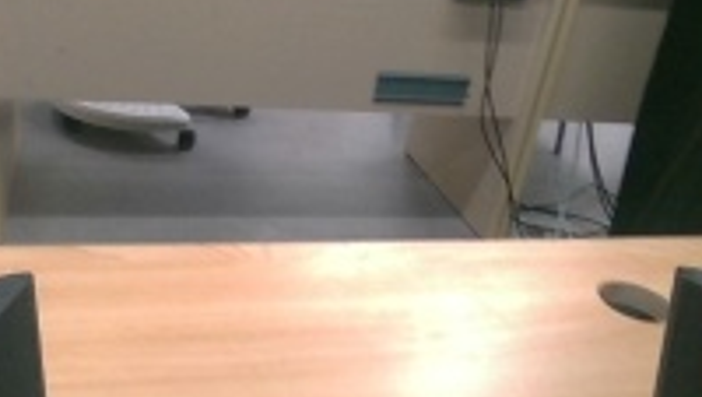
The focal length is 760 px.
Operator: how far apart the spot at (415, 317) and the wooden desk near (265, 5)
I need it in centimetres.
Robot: 110.8 centimetres
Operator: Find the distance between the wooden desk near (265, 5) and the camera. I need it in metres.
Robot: 1.460 metres
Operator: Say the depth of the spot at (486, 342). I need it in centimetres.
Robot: 45.1 centimetres
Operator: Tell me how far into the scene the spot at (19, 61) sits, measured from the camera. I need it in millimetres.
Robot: 1375 millimetres
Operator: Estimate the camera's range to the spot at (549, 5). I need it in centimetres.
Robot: 162.8 centimetres
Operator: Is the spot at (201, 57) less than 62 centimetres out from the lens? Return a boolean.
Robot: False
